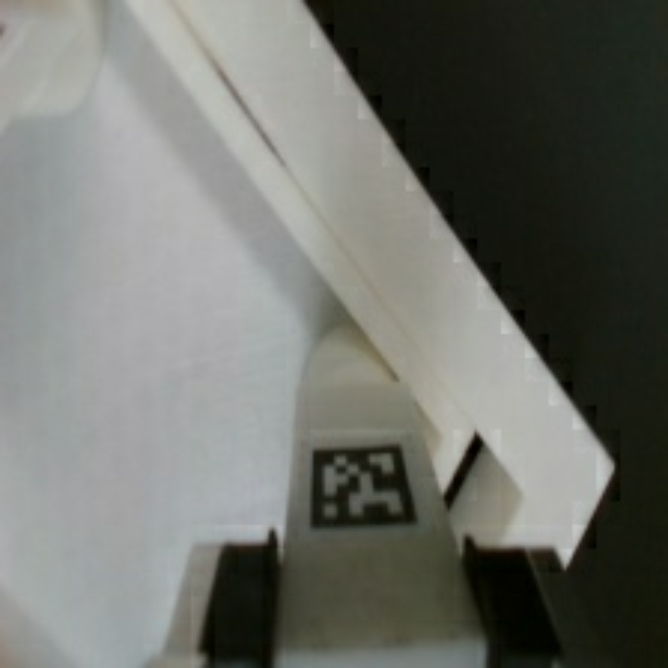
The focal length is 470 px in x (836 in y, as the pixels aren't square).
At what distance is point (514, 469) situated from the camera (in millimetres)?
141

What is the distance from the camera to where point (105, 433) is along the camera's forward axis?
0.161 metres

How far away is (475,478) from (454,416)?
0.112 ft

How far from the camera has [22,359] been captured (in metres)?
0.157

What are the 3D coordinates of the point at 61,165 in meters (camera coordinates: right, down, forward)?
(-0.087, -0.029, 0.149)

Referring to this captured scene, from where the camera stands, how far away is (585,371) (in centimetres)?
16.7

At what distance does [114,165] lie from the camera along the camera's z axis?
0.149 metres

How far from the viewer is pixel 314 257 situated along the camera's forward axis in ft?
0.424

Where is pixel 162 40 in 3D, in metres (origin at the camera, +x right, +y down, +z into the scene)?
(-0.045, -0.042, 0.122)

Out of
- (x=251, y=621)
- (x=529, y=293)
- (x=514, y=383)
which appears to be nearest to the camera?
(x=251, y=621)

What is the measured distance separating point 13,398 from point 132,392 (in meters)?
0.040

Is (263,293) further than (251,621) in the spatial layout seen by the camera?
Yes

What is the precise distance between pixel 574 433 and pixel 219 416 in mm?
113

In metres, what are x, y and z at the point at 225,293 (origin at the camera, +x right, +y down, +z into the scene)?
(-0.038, -0.006, 0.156)

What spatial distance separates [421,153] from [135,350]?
10.2cm

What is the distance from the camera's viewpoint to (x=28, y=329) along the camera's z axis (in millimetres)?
156

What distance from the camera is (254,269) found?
0.508 ft

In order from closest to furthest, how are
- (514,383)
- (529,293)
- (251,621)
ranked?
(251,621) < (514,383) < (529,293)

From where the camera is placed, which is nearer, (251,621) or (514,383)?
(251,621)

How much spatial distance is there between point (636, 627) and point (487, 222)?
0.110 meters

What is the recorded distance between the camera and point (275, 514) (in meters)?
0.168

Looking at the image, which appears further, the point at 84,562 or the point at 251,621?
the point at 84,562

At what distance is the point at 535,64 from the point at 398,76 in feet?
0.145
